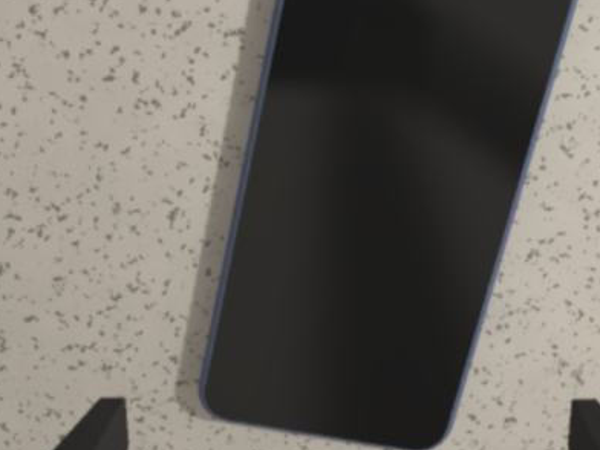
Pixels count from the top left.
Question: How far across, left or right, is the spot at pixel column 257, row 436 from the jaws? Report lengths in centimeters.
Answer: Left by 2.9 centimeters.

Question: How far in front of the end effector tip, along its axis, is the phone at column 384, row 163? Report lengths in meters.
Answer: 0.104 meters.

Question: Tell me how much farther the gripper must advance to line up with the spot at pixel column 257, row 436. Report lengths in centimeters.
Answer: 11.2 centimeters.

